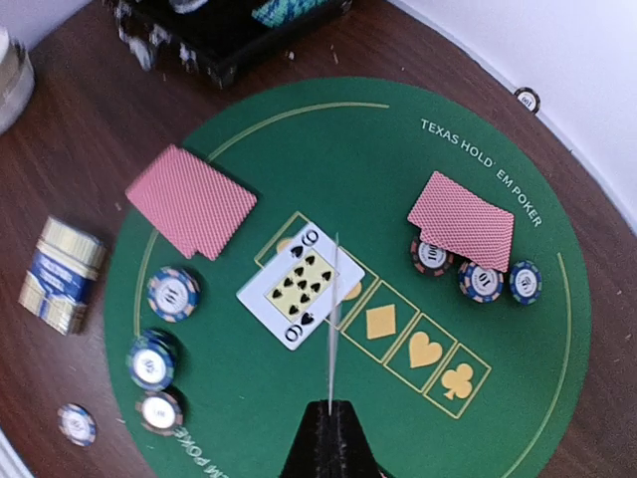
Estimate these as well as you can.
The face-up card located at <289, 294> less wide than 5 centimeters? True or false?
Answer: false
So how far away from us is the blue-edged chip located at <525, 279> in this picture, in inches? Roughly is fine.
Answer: 11
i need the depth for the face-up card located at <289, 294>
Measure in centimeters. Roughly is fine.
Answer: 27
